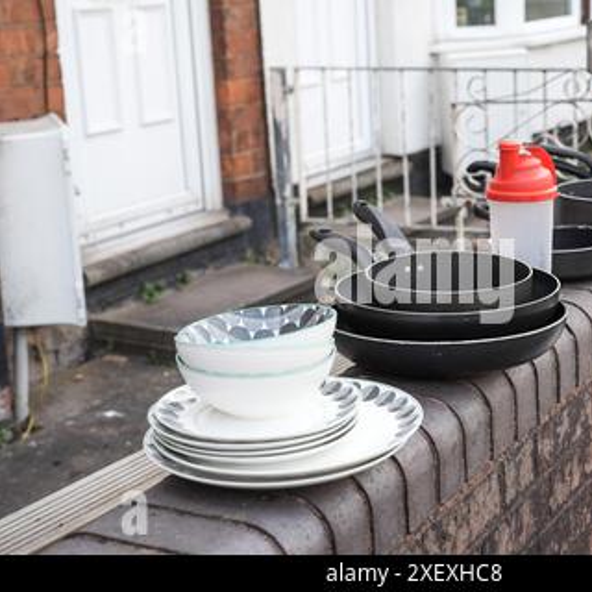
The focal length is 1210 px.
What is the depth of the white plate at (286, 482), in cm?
153.3
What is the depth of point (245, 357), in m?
1.547
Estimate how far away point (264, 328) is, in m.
1.730
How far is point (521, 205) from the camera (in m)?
2.309
